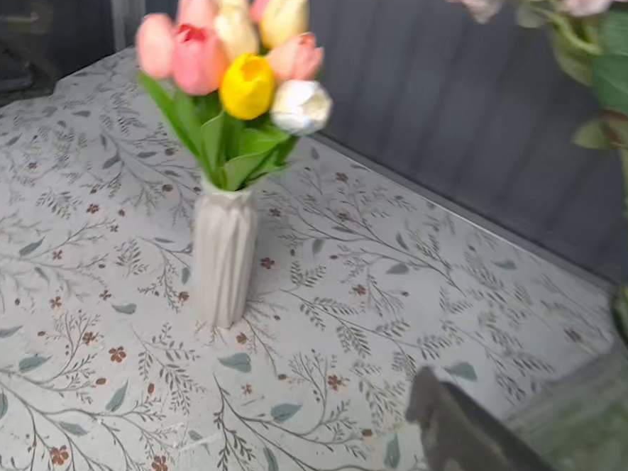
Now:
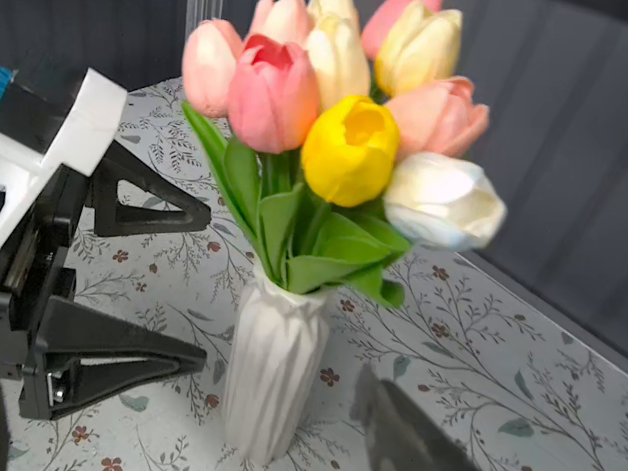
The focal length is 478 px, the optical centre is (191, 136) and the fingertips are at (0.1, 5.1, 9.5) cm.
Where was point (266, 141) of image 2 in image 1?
[198, 88]
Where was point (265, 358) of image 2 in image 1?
[216, 245]
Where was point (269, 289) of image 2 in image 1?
[213, 192]
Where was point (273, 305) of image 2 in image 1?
[217, 203]
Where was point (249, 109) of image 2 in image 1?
[186, 70]
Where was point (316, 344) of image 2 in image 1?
[250, 226]
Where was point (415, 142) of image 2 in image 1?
[284, 75]
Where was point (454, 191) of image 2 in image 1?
[303, 97]
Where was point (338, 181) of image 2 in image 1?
[242, 104]
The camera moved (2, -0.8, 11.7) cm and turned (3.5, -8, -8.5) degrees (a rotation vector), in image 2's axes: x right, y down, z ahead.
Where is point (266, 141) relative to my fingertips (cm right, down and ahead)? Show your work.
Match in image 1: (198, 88)
Lens distortion: small, but non-square pixels can throw off triangulation
Estimated depth: about 18.8 cm
Right of the camera = (x - centre x) * depth / focal length = (266 - 191) * 18.8 / 478 = 2.9 cm
Down from the camera = (y - centre y) * depth / focal length = (141 - 136) * 18.8 / 478 = 0.2 cm
From the fingertips = (right, down, depth) - fingertips = (2.9, 0.2, 18.8) - (0.1, 5.1, 9.5) = (2.8, -4.9, 9.3) cm
Between the fingers? no
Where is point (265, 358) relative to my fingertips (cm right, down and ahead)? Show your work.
Match in image 1: (216, 245)
Lens distortion: small
Corrected for the turn = (216, 245) rotated by (-3.5, 8, 8.5) degrees = (265, 286)
Parallax in y = 286 - 358 = -72 px
Pixels from centre = 286 - 136 = 150 px
Depth = (focal length * move down - pixels from centre * move ahead) / parallax = (478 * (-0.8) - 150 * 11.7) / (-72) = (-382.4 - 1755) / (-72) = -2137.4 / (-72) = 29.7 cm
Right of the camera: about 4.6 cm
Down from the camera: about 12.9 cm
From the fingertips = (right, down, depth) - fingertips = (4.6, 12.9, 29.7) - (0.1, 5.1, 9.5) = (4.5, 7.8, 20.2) cm
Between the fingers? no
